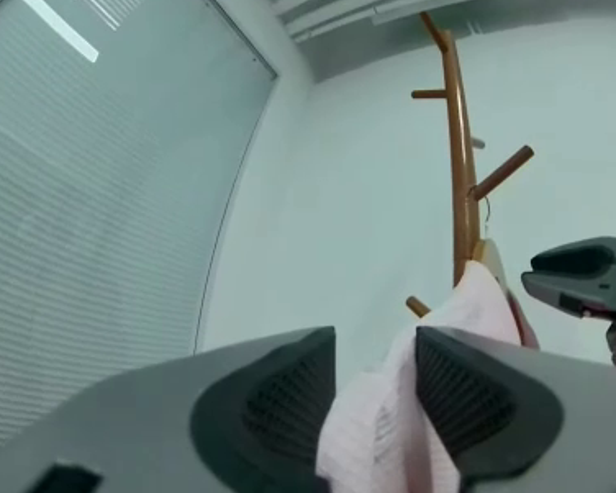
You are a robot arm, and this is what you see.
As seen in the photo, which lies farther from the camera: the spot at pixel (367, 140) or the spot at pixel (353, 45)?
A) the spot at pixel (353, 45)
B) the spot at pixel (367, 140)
A
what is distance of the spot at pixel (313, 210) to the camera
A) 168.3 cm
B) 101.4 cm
B
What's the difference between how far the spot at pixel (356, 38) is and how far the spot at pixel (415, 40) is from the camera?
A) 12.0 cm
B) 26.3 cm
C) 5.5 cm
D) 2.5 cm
B
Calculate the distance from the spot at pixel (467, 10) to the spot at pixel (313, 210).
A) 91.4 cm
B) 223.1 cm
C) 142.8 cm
C
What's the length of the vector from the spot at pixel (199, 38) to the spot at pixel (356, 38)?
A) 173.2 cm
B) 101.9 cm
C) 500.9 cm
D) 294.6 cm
B
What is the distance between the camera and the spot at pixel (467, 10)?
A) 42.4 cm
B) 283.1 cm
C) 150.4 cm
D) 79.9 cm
D
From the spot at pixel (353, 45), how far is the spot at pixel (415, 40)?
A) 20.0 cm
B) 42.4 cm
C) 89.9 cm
B
